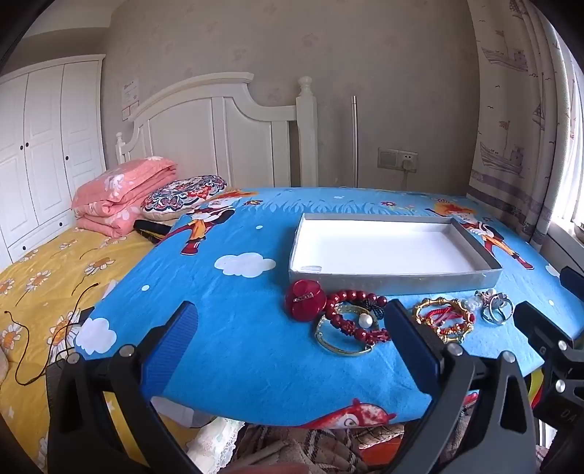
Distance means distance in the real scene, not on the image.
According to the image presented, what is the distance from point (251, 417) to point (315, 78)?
1.058 meters

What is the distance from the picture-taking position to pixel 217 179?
86.8 cm

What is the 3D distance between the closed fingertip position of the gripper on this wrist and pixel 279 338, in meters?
0.090

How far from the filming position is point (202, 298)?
0.816 feet

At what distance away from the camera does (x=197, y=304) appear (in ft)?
0.788

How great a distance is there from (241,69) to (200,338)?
44.98 inches

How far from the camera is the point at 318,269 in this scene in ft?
0.754

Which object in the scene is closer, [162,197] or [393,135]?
[162,197]

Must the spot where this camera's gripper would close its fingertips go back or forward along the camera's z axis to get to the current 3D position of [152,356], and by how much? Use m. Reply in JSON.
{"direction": "back", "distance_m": 0.068}

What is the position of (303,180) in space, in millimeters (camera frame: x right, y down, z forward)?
(54, -258, 948)

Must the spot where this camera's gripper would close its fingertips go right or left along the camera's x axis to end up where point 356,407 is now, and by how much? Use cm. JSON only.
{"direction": "right", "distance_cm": 4.9}

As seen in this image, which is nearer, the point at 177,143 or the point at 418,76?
the point at 418,76

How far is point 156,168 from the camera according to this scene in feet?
3.353

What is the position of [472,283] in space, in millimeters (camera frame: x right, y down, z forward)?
(232, 56, 215)

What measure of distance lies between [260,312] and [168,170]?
1.212 metres

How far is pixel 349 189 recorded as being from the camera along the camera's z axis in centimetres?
61.0

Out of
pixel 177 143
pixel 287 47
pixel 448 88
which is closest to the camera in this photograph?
pixel 448 88

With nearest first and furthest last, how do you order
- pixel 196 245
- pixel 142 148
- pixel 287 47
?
pixel 196 245 < pixel 287 47 < pixel 142 148

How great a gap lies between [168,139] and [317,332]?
1.363 m

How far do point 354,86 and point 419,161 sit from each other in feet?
1.361

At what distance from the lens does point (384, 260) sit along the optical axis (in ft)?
0.972

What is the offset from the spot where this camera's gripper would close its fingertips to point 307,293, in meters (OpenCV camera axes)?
(0.016, 0.018, 0.087)

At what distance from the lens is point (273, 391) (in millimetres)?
149

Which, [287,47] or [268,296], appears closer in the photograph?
[268,296]

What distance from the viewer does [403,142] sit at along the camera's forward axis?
78.9cm

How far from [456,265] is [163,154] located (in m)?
1.476

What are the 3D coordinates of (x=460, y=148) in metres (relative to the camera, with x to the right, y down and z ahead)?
(0.721, -0.389, 0.700)
